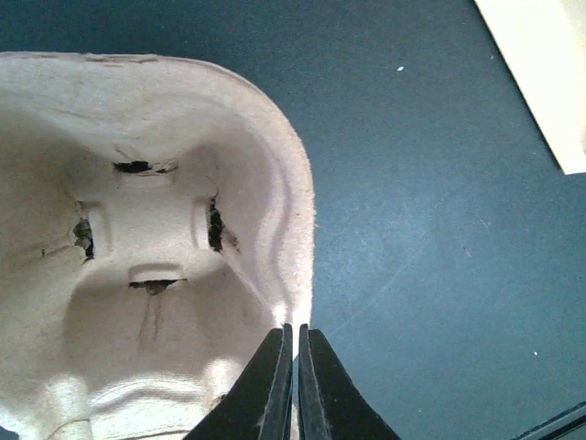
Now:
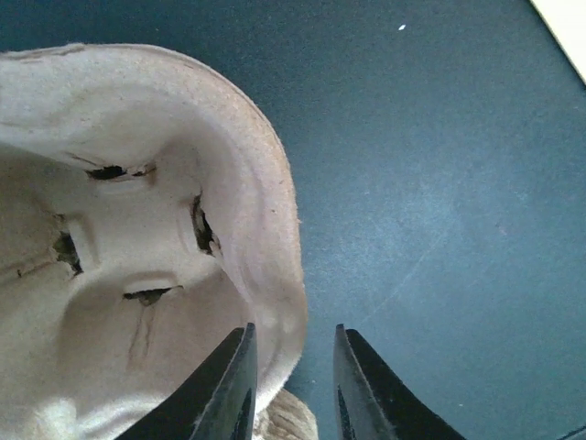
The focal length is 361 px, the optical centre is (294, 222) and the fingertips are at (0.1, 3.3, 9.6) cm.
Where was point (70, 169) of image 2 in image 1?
[97, 159]
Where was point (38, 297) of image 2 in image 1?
[54, 278]
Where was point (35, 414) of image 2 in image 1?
[46, 389]
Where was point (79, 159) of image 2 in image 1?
[118, 151]
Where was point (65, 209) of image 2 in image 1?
[86, 197]
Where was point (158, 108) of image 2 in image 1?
[208, 116]
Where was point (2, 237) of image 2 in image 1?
[32, 217]
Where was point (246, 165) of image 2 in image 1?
[279, 173]
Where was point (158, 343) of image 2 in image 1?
[167, 329]
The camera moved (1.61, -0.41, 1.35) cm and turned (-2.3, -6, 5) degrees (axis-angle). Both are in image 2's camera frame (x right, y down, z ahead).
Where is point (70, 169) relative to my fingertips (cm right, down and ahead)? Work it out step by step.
In image 1: (97, 159)
Lens distortion: small
With the camera's turn undone = (97, 159) rotated by (2.3, 6, -5) degrees = (137, 163)
Parallax in x = 137 - 70 = 67 px
Pixels from centre = 137 - 294 = -157 px
Depth = (focal length × move right - pixels from centre × move ahead) / parallax = (361 × 1.61 - (-157) × 1.35) / 67 = (581.21 - (-211.95)) / 67 = 793.16 / 67 = 11.8 cm
Right of the camera = (x - centre x) × depth / focal length = (70 - 294) × 11.8 / 361 = -7.3 cm
Down from the camera = (y - centre y) × depth / focal length = (169 - 222) × 11.8 / 361 = -1.7 cm
From the fingertips = (right, down, depth) - fingertips = (-7.3, -1.7, 11.8) - (0.1, 3.3, 9.6) = (-7.4, -5.0, 2.2) cm
Would closing now pinch that exact spot? no
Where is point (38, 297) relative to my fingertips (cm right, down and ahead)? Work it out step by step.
In image 1: (54, 278)
Lens distortion: small
With the camera's turn undone = (54, 278) rotated by (2.3, 6, -5) degrees = (111, 278)
Parallax in x = 111 - 38 = 73 px
Pixels from centre = 111 - 294 = -183 px
Depth = (focal length × move right - pixels from centre × move ahead) / parallax = (361 × 1.61 - (-183) × 1.35) / 73 = (581.21 - (-247.05)) / 73 = 828.26 / 73 = 11.3 cm
Right of the camera = (x - centre x) × depth / focal length = (38 - 294) × 11.3 / 361 = -8.0 cm
Down from the camera = (y - centre y) × depth / focal length = (297 - 222) × 11.3 / 361 = 2.3 cm
From the fingertips = (right, down, depth) - fingertips = (-8.0, 2.3, 11.3) - (0.1, 3.3, 9.6) = (-8.1, -1.0, 1.7) cm
Would closing now pinch that exact spot? no
